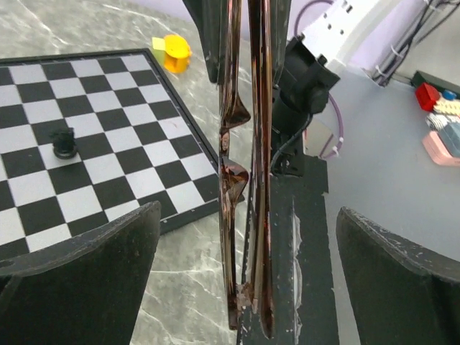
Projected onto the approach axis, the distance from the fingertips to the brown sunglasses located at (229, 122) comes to 0.7cm.
